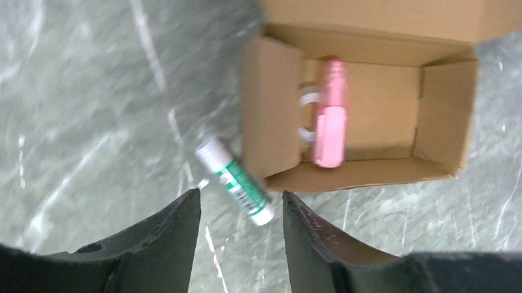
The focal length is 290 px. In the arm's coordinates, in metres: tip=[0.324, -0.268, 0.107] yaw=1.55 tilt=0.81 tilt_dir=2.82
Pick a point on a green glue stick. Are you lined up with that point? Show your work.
Green glue stick: at (215, 157)
Where the gripper would land if lowered straight down: (216, 173)
Gap right in the image ≈ 0.000 m
Gap up in the image ≈ 0.013 m
Image right, in the arm's axes = (cos(yaw), sin(yaw)) = (cos(1.55), sin(1.55)) = (0.021, 1.000)
Image up, in the arm's axes = (-sin(yaw), cos(yaw)) = (-1.000, 0.021)
Move = gap right * image right + gap up * image up = 0.000 * (0.021, 1.000) + 0.013 * (-1.000, 0.021) = (-0.013, 0.000) m
New position = tip + move = (0.324, -0.268) + (-0.013, 0.000) = (0.311, -0.268) m
Length of the move = sqrt((-0.013)^2 + 0.000^2) = 0.013 m
Lined up (within 0.02 m)? 0.013 < 0.02, so yes
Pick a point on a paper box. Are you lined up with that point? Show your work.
Paper box: at (404, 41)
Where the gripper would land if lowered straight down: (216, 173)
Gap right in the image ≈ 0.139 m
Gap up in the image ≈ 0.102 m
Image right, in the arm's axes = (cos(yaw), sin(yaw)) = (cos(1.55), sin(1.55)) = (0.021, 1.000)
Image up, in the arm's axes = (-sin(yaw), cos(yaw)) = (-1.000, 0.021)
Move = gap right * image right + gap up * image up = 0.139 * (0.021, 1.000) + 0.102 * (-1.000, 0.021) = (-0.099, 0.141) m
New position = tip + move = (0.324, -0.268) + (-0.099, 0.141) = (0.225, -0.127) m
Length of the move = sqrt((-0.099)^2 + 0.141^2) = 0.172 m
Lined up (within 0.02 m)? 0.172 >= 0.02, so no
